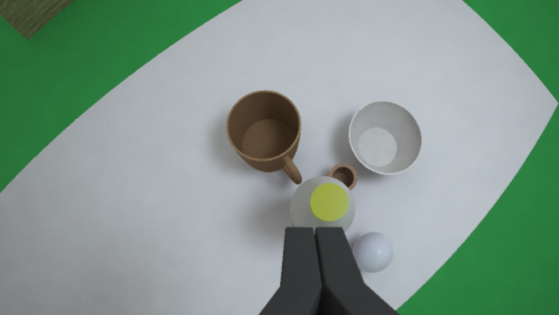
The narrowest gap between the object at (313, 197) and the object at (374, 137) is 2.1 in.
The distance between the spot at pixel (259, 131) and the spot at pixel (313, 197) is 9.1 in.
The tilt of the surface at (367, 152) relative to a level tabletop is 0°.
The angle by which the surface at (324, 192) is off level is 0°.
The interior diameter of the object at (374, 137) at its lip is 3.9 in.
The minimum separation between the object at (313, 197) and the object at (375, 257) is 1.3 in.
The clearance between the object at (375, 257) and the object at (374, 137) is 3.0 in.
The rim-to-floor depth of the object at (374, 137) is 1.9 in.
